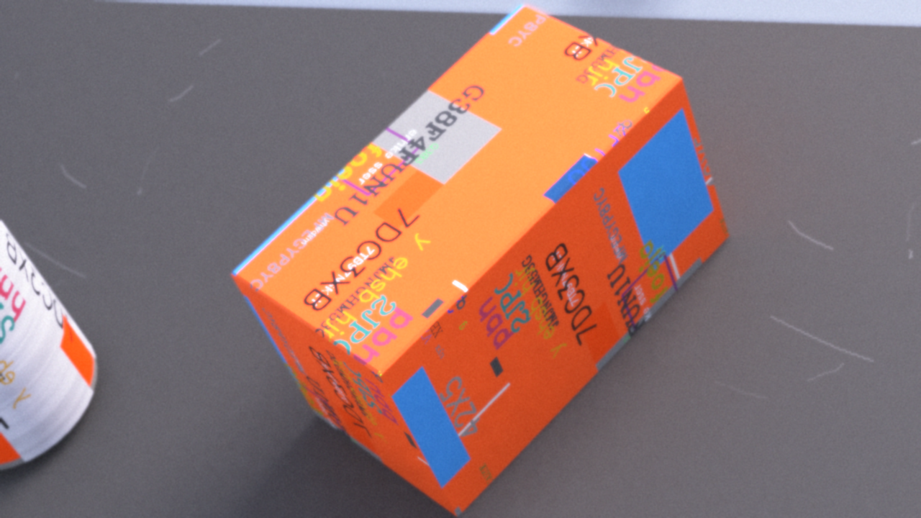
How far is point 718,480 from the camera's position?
0.553 m

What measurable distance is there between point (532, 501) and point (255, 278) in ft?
0.338

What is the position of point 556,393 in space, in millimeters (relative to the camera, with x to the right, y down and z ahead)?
(29, 40, 579)

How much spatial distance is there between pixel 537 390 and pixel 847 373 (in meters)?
0.090

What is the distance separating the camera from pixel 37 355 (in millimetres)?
611

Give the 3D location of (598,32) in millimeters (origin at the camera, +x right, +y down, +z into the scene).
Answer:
(49, -80, 687)

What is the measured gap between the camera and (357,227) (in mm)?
557

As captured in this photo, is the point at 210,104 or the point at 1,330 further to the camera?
the point at 210,104

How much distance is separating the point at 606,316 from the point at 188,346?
0.494 ft

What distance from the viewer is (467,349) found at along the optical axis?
54.1 centimetres

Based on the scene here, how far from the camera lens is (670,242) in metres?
0.588

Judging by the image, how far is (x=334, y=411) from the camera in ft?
1.934

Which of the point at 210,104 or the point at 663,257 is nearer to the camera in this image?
the point at 663,257

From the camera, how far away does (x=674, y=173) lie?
22.61 inches

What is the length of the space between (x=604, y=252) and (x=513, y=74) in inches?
2.36

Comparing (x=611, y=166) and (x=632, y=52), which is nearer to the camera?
(x=611, y=166)

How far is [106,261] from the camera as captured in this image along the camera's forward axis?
0.686m
